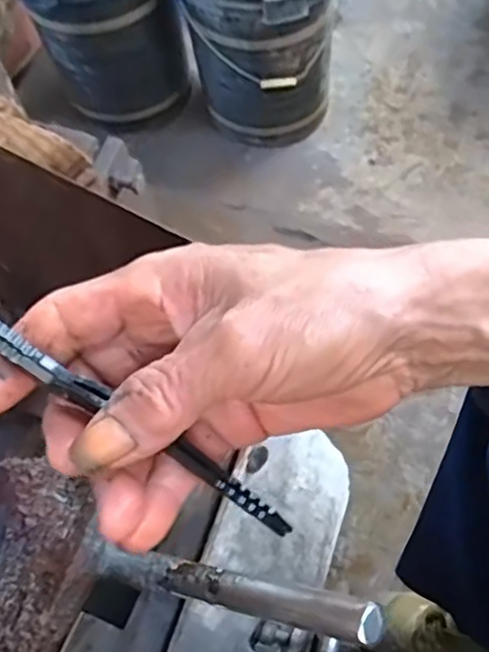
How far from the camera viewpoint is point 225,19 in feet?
4.948

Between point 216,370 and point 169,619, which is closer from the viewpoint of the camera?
point 216,370

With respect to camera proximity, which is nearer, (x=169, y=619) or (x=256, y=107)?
(x=169, y=619)

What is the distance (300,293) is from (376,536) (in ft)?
3.510

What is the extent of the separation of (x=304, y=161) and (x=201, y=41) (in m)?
0.341

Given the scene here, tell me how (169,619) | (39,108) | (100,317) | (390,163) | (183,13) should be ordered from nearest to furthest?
(100,317) < (169,619) < (183,13) < (390,163) < (39,108)

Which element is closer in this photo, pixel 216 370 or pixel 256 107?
pixel 216 370

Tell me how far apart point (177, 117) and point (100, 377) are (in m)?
1.659

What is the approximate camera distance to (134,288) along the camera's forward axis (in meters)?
0.230

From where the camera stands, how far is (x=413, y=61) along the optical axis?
192.9 centimetres

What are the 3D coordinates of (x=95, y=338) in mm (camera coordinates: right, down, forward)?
(-52, 7, 243)

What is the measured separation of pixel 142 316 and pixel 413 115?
172.1 cm

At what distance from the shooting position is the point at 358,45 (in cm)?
197.1

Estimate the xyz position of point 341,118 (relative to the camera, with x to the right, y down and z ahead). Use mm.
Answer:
(261, -505, 1767)

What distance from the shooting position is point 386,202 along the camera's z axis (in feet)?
5.353

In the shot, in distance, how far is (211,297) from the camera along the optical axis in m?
0.221

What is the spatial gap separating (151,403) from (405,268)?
0.095 m

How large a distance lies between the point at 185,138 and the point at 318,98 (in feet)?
1.128

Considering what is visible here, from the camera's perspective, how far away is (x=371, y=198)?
64.88 inches

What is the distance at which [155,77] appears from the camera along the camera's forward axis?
1727 millimetres

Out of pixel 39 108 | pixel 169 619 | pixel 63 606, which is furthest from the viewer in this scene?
pixel 39 108

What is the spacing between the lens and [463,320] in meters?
0.223

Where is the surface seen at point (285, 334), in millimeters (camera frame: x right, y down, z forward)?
(14, 4, 204)
